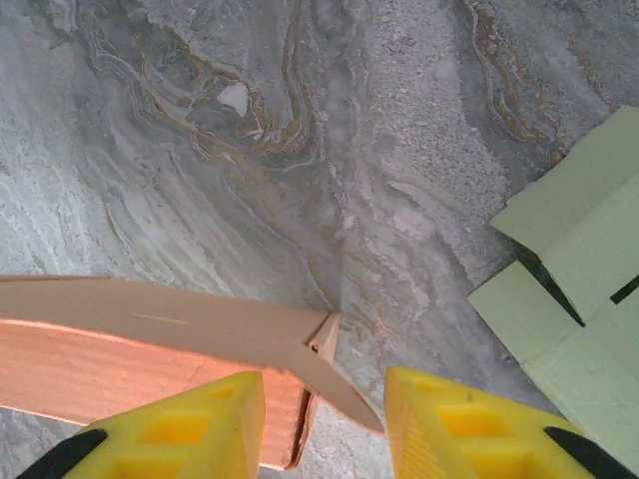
From the lens, the flat pale green paper cut-out seen at (579, 300) is about 7.4 inches away.
The camera sees pixel (153, 254) at a depth of 9.6 inches.
Taking depth into account, pixel (442, 438) and the flat pale green paper cut-out seen at (579, 300) are 6.6 inches apart.
The z-distance from the camera to pixel (146, 153) is 9.7 inches.
The image puts pixel (478, 210) at a depth of 8.7 inches.
Pixel (74, 112) has a depth from the camera of 10.0 inches.
The distance from the camera to pixel (516, 156) comes out to 8.7 inches.
